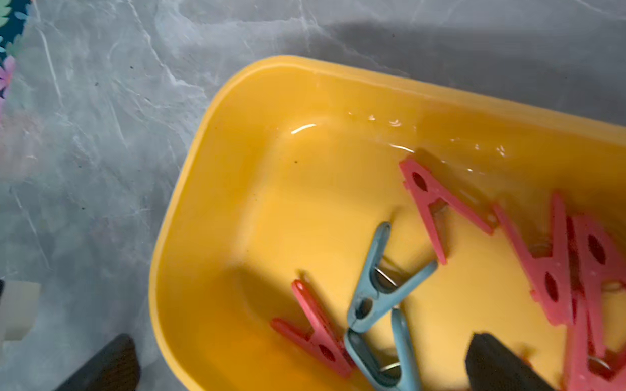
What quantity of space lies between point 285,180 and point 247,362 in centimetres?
10.5

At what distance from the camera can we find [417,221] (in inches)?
7.81

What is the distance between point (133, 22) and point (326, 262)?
30.8 cm

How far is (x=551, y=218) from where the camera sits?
173mm

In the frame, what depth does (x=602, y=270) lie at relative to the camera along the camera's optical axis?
15.9 cm

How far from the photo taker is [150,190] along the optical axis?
0.291 meters

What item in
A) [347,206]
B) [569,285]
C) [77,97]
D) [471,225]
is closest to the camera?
[569,285]

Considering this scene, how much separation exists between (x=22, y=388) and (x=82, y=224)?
159 millimetres

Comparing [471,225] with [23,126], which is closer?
[471,225]

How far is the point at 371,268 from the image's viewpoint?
0.198m

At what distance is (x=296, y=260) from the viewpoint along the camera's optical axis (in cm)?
22.5

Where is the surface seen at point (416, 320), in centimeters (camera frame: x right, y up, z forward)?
(5.6, -6.2, 19.5)

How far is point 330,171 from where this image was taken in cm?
22.1

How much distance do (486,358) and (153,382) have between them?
26.2cm

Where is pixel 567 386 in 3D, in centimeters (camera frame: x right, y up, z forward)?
(11.0, -7.7, 16.3)

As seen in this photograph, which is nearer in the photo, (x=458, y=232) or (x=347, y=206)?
(x=458, y=232)

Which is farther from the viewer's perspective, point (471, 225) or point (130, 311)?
point (130, 311)

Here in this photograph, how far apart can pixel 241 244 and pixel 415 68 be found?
0.157 m

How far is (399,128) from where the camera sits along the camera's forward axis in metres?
0.193

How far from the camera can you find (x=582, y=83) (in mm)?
177

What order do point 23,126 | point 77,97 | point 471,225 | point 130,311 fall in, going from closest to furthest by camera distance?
point 471,225 → point 130,311 → point 77,97 → point 23,126

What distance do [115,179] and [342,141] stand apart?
0.749ft

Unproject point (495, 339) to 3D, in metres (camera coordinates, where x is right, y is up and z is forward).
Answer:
(0.046, -0.033, 0.092)
